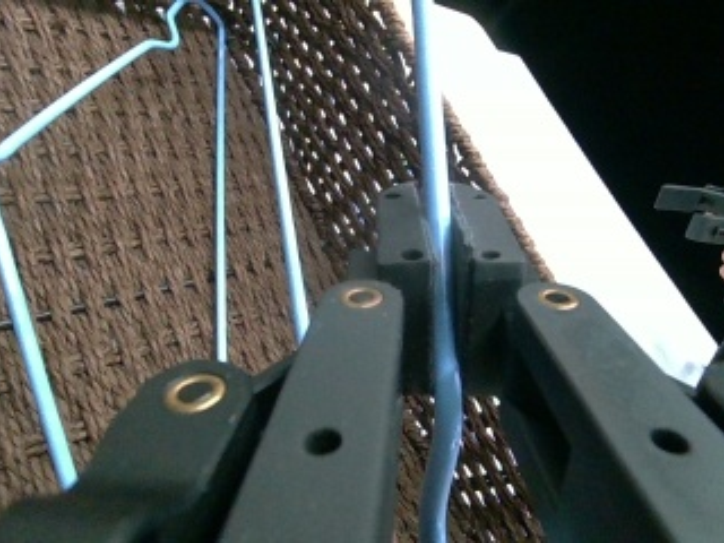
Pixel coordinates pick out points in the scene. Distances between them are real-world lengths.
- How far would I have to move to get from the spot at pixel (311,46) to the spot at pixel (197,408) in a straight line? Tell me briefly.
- roughly 0.27 m
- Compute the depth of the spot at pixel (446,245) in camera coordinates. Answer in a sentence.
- Its depth is about 0.10 m.
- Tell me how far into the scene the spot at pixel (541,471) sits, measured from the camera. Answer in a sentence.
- I'd say 0.07 m.
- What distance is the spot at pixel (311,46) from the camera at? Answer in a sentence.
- Its depth is about 0.28 m.
